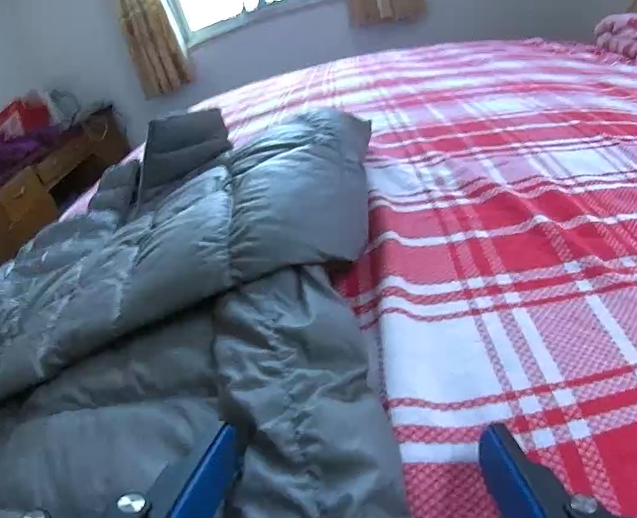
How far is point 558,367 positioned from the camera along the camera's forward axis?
115 millimetres

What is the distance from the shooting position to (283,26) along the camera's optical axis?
70.69 inches

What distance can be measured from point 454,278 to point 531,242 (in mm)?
51

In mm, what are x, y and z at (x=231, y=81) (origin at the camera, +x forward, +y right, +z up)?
(1979, -514, 1043)

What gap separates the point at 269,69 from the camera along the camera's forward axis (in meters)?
1.931

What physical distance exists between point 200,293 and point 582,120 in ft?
1.279

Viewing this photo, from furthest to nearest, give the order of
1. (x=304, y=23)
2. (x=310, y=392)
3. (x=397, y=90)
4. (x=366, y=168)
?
(x=304, y=23)
(x=397, y=90)
(x=366, y=168)
(x=310, y=392)

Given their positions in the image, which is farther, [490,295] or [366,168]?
[366,168]

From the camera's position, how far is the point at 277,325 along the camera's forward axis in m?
0.158

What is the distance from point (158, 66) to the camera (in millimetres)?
1825

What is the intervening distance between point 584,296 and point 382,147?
232 millimetres

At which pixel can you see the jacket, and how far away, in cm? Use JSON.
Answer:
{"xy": [151, 308], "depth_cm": 19.0}

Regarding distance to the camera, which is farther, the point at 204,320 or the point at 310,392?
the point at 204,320

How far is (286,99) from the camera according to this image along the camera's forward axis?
700mm

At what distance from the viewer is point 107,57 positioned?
1.848 meters

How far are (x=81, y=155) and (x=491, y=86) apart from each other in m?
2.048

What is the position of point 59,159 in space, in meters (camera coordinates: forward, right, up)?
(1.575, -1.341, 0.580)

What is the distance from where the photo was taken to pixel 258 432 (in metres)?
0.121
